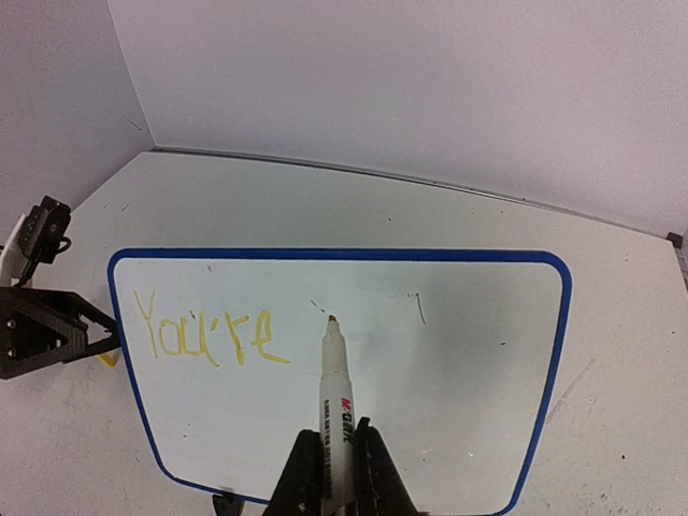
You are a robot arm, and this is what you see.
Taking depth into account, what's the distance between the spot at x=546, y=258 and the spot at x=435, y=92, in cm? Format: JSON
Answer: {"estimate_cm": 40.8}
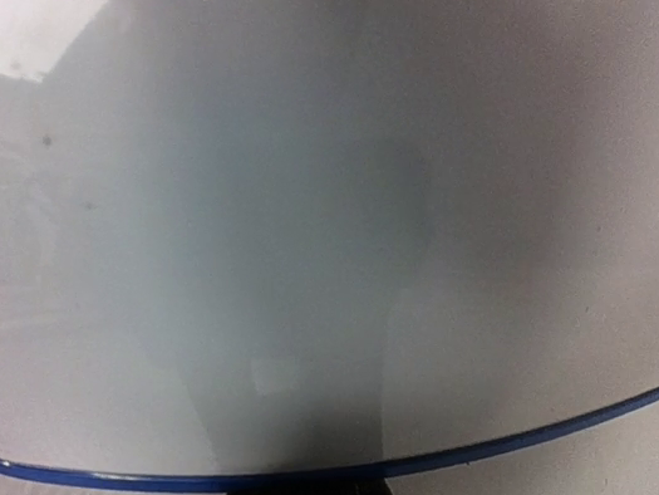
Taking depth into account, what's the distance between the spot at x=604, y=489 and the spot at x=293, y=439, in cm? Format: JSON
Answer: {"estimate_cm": 9.8}
